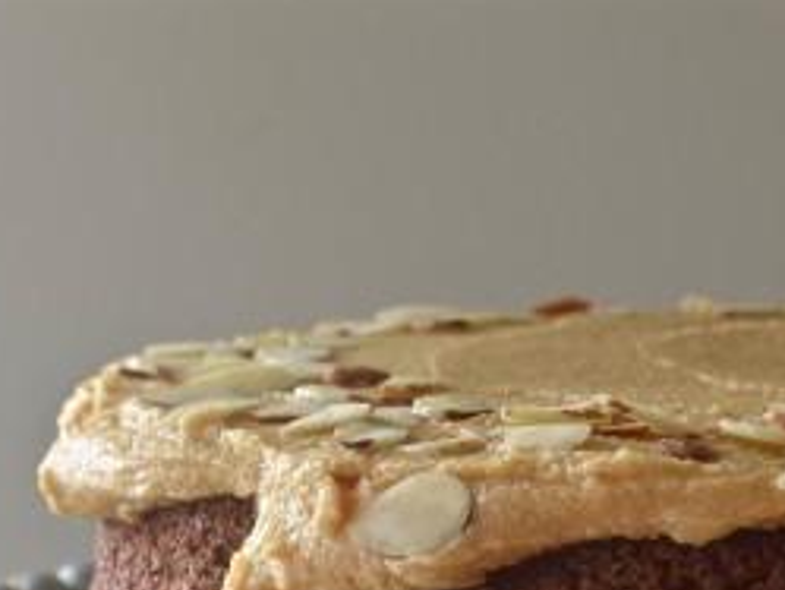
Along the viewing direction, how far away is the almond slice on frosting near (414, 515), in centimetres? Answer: 48.5cm.
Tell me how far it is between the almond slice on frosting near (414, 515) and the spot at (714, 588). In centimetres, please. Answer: 3.9cm.
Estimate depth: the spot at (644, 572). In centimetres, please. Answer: 48.5cm.
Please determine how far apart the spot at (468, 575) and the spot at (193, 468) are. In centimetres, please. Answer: 5.5cm.
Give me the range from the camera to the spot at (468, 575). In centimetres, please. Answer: 48.5cm.
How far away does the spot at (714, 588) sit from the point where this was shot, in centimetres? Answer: 48.2cm.
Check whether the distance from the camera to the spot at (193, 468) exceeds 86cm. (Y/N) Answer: N.
